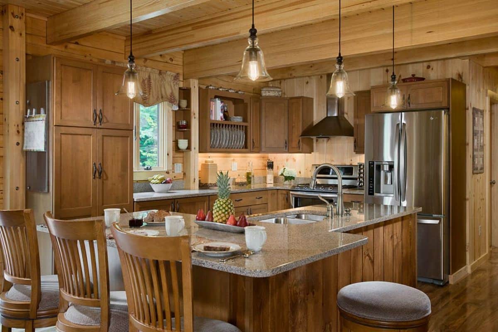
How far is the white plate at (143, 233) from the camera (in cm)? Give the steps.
Edges: (126, 231), (159, 234)
Real size ≈ 17.8 cm
Size in pixels = √((159 - 126)² + (234 - 231)²) = 33 px
Focal length ≈ 460 px
Distance = focal length × real size / size in pixels = 460 × 17.8 / 33 = 248.1 cm
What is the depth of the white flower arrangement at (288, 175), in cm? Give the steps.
Edges: (279, 174), (296, 174)
Real size ≈ 25.8 cm
Size in pixels = 296 - 279 = 17 px
Distance = focal length × real size / size in pixels = 460 × 25.8 / 17 = 698.1 cm
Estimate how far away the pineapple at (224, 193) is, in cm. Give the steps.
Edges: (223, 171), (223, 223)
Real size ≈ 30.3 cm
Size in pixels = 223 - 171 = 52 px
Distance = focal length × real size / size in pixels = 460 × 30.3 / 52 = 268.0 cm
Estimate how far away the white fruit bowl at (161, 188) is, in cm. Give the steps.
Edges: (150, 185), (172, 184)
Real size ≈ 25.0 cm
Size in pixels = √((172 - 150)² + (185 - 184)²) = 22 px
Distance = focal length × real size / size in pixels = 460 × 25.0 / 22 = 522.7 cm
